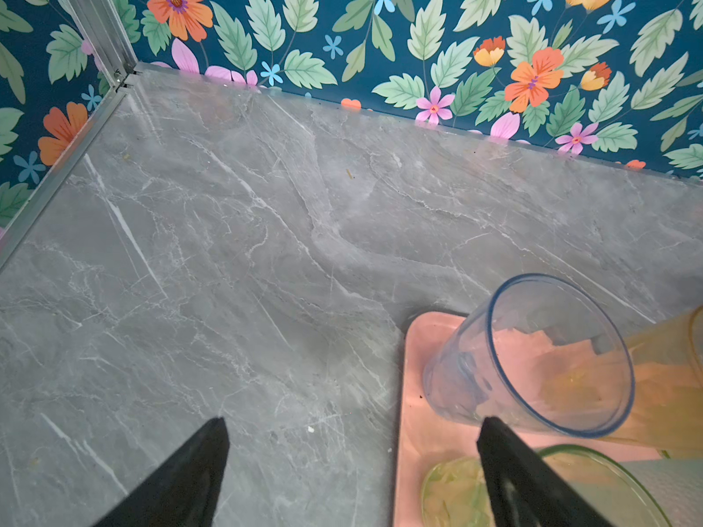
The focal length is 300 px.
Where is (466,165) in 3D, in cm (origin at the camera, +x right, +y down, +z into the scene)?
(16.8, -13.4, 42.9)

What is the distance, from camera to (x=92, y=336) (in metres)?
0.263

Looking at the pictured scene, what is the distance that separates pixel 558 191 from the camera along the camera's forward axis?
431 mm

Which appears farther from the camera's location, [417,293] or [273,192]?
[273,192]

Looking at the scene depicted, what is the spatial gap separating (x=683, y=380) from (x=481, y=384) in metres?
0.125

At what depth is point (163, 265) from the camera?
0.987 ft

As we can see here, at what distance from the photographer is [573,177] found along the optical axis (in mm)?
451

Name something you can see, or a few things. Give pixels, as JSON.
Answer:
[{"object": "pale blue glass", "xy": [532, 356]}]

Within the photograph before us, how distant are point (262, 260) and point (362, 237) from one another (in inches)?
4.50

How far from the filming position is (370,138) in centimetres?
42.7

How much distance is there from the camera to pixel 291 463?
24.0 centimetres

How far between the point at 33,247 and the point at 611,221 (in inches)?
27.40

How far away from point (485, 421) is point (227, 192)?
0.344 meters

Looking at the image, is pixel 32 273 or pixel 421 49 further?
pixel 421 49

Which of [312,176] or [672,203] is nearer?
[312,176]

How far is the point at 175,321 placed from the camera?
0.911 feet

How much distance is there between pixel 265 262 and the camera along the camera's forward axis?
317 millimetres

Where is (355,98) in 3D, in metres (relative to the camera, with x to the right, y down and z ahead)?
(0.006, -0.245, 0.470)
